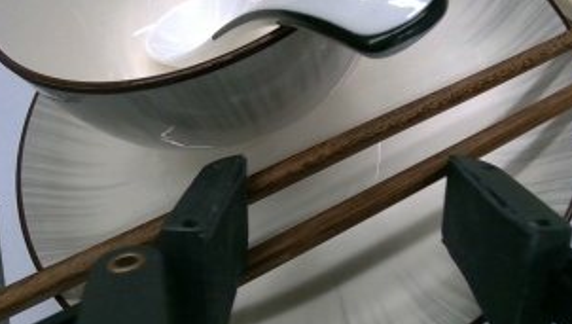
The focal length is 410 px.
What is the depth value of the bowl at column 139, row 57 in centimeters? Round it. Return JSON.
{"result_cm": 15}
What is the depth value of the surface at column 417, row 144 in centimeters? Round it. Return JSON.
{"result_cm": 14}
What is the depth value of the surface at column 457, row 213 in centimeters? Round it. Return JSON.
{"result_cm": 9}
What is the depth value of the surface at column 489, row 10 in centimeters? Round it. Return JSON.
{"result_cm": 15}
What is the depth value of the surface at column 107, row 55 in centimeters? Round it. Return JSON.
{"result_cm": 14}
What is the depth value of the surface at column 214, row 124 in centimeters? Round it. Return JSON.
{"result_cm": 10}
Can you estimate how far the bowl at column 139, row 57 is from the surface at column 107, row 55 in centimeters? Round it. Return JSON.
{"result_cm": 1}
